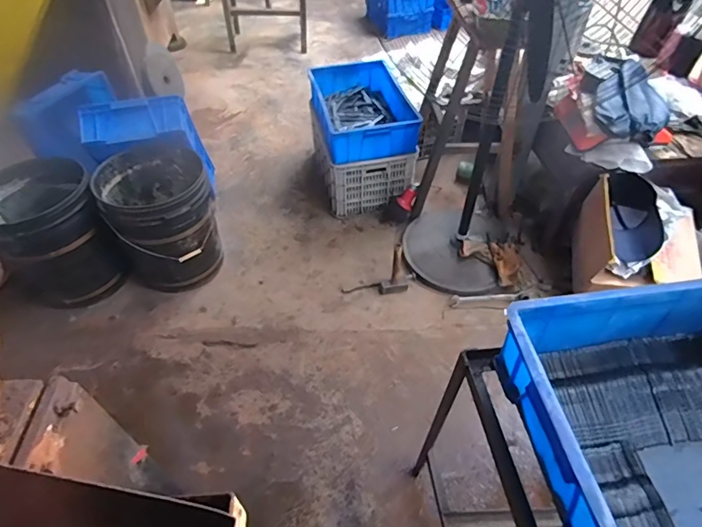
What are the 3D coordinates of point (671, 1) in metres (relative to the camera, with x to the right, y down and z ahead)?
(1.378, -1.127, 1.926)

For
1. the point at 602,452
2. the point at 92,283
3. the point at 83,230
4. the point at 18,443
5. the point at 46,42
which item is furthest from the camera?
the point at 46,42

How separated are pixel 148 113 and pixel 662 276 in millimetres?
1813

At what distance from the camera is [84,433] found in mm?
633

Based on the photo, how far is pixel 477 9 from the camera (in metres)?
1.462

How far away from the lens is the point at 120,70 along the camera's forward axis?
2.108 m

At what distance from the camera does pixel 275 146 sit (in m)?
2.401

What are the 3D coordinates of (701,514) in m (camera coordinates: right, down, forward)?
(0.458, 0.328, 0.585)

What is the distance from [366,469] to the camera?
1.262 meters

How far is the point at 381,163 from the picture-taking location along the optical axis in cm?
181.7

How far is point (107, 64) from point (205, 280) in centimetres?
115.8

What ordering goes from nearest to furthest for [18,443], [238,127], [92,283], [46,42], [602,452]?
[18,443], [602,452], [92,283], [46,42], [238,127]

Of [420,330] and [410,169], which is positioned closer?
[420,330]

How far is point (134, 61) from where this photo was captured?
222.5 cm

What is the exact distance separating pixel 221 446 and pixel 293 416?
0.220 metres

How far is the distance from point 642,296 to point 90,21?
231.0cm

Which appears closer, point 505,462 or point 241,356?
point 505,462

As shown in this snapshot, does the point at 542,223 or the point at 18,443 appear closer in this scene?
the point at 18,443

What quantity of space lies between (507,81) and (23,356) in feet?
6.245

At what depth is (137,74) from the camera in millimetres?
2224

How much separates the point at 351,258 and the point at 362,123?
600 millimetres

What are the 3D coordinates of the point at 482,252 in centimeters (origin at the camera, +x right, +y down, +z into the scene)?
(51.2, -4.2, 174.9)

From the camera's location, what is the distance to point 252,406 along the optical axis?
1393mm
